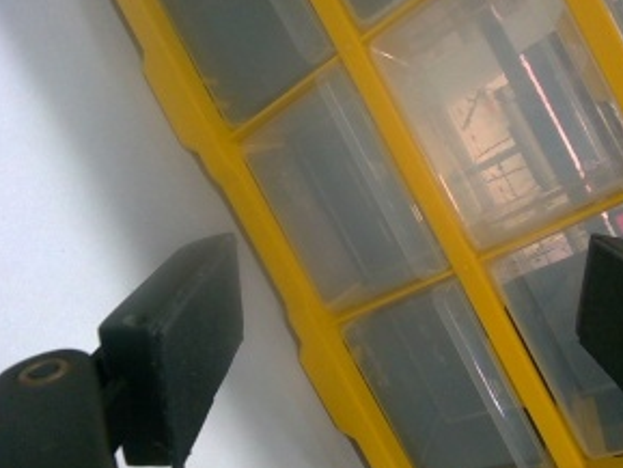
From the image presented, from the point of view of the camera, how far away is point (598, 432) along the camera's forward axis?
23.3 cm

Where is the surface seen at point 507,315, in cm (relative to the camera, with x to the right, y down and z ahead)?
(9.9, 4.1, 22.5)

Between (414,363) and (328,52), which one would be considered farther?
(414,363)

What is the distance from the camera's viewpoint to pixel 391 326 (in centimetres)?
25.8

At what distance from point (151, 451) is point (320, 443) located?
0.693ft

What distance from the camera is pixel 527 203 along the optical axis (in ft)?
0.681

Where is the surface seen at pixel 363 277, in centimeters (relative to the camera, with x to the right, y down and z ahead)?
(2.9, 2.4, 25.8)

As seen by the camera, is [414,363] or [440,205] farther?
[414,363]

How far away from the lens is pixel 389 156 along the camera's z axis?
229mm

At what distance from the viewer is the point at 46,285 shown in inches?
7.59

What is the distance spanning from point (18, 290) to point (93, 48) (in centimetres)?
14.4

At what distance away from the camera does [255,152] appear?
0.901 ft

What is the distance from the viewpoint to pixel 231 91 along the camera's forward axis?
27.2cm

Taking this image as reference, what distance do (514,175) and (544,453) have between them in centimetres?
14.4

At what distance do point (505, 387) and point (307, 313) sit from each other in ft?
0.374

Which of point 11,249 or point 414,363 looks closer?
point 11,249

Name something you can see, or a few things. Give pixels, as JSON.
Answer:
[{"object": "clear drawers", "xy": [384, 231]}]

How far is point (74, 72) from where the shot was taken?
0.812ft
